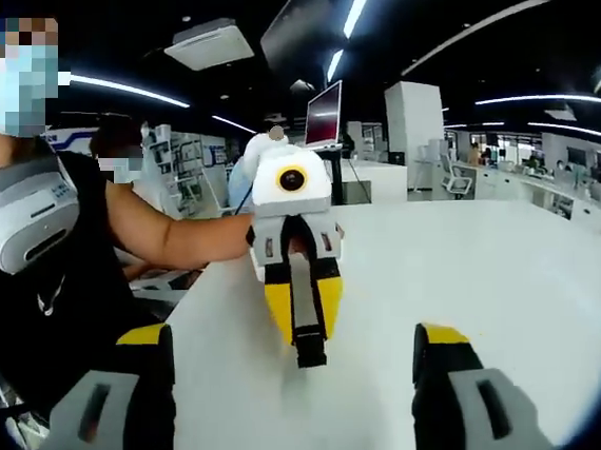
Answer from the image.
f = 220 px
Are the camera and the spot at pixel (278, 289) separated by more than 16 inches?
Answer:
Nope
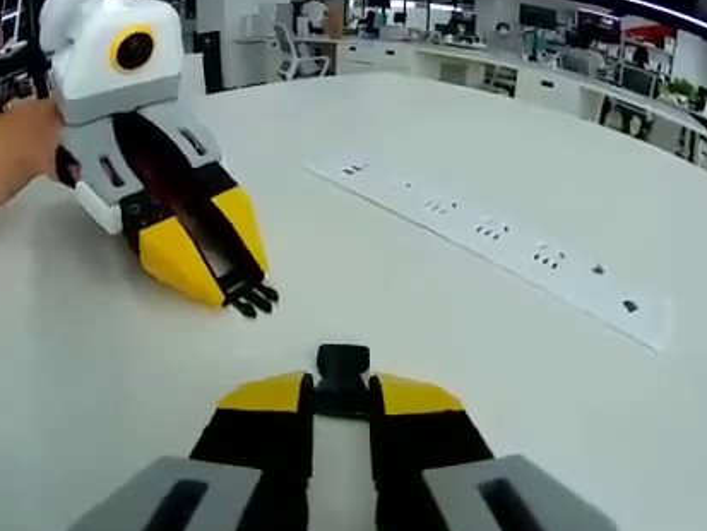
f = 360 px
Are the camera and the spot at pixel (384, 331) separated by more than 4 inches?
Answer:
Yep
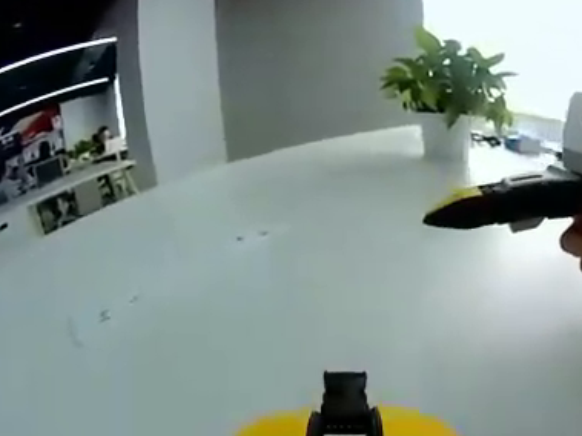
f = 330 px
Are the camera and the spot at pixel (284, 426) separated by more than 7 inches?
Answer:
Nope
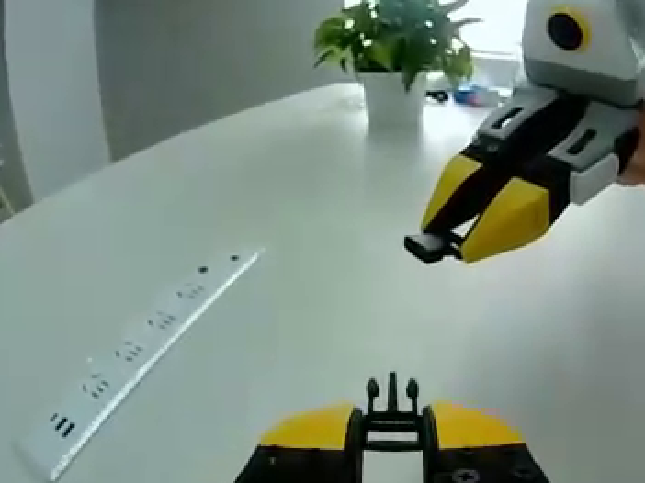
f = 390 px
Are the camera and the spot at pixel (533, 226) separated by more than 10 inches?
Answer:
Nope
